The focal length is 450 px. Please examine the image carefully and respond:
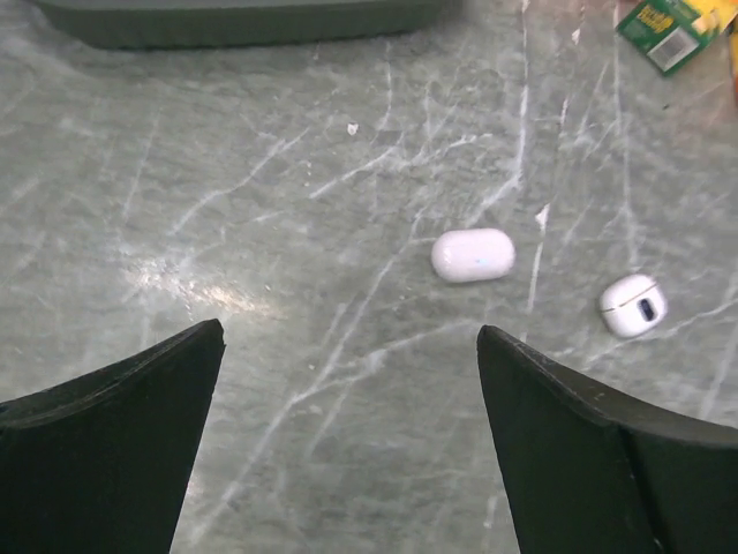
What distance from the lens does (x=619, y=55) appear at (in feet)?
1.444

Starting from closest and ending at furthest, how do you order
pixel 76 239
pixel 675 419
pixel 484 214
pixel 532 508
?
pixel 675 419 < pixel 532 508 < pixel 76 239 < pixel 484 214

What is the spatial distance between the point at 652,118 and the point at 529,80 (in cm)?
13.3

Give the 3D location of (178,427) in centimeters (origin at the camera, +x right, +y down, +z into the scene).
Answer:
(-4.9, 3.9, 11.7)

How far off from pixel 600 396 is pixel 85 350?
307 millimetres

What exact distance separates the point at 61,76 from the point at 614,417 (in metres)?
0.396

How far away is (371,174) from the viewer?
35.8 cm

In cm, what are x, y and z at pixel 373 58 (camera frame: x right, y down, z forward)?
(0.5, -18.7, 37.9)

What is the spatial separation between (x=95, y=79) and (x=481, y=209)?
30.9cm

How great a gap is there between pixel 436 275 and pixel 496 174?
0.349 feet

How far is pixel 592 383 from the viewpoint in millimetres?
95

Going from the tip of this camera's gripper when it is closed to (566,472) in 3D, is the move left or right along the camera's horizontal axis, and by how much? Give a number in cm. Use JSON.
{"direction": "right", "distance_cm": 4.2}

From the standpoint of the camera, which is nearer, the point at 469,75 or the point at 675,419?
the point at 675,419

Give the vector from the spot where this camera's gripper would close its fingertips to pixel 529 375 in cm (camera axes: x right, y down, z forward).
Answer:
(4.2, 0.4, -4.8)

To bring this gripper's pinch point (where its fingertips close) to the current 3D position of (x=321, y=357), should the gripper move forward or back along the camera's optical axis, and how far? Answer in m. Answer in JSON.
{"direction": "forward", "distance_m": 0.173}

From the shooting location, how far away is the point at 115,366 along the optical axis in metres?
0.102

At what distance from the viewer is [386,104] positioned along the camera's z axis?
37.3 cm

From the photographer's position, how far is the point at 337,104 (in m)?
0.363

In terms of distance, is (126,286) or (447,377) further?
(447,377)

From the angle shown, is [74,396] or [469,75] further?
[469,75]

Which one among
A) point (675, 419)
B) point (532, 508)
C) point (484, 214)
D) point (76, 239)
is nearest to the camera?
point (675, 419)

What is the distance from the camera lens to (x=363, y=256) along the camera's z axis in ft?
1.127

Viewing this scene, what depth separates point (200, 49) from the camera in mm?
347

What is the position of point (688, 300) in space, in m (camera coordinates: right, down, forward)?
(0.289, 0.019, 0.402)

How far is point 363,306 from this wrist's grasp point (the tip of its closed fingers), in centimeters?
18.7

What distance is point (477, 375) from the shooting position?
13.58 inches

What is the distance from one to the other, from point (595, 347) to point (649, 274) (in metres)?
0.091
